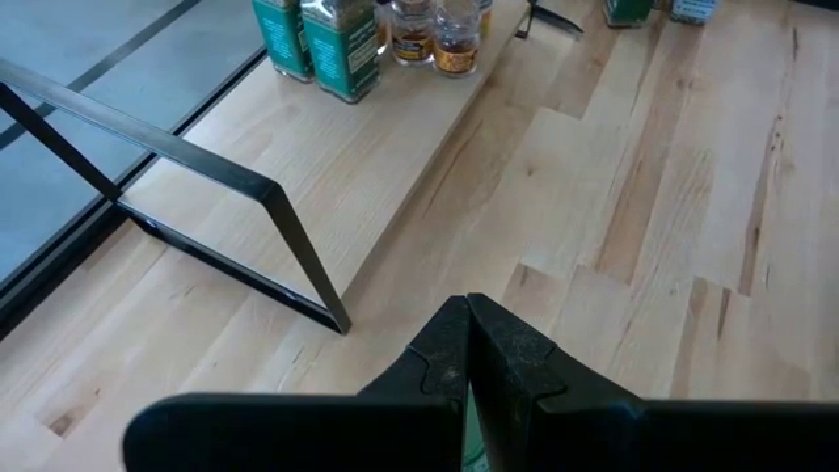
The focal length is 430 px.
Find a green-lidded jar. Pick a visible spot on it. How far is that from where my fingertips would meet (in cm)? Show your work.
Where the fingertips would meet: pixel (461, 314), depth ≈ 11.0 cm
Green-lidded jar: pixel (333, 50), depth ≈ 33.2 cm
Ahead = object depth - fingertip depth = 33.2 - 11.0 = 22.2 cm
Right of the fingertips ≈ -7.9 cm
Down from the fingertips ≈ -16.8 cm
Distance = sqrt(ahead^2 + right^2 + down^2) = sqrt(22.2^2 + (-7.9)^2 + (-16.8)^2) = 28.9 cm
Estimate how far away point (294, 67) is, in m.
0.370
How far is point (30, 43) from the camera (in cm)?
174.9
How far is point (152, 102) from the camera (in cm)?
157.4
